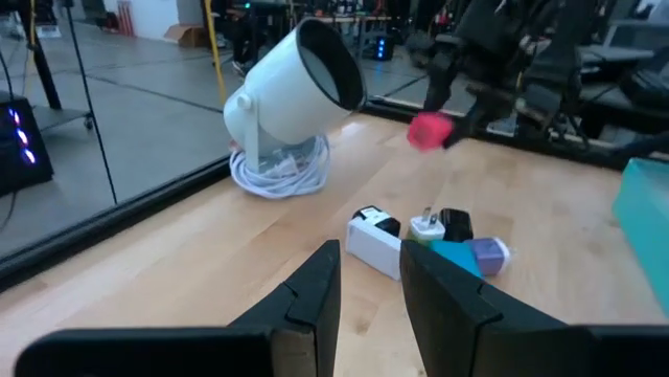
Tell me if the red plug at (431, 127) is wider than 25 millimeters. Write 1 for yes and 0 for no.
1

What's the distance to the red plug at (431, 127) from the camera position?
About 0.368 meters.

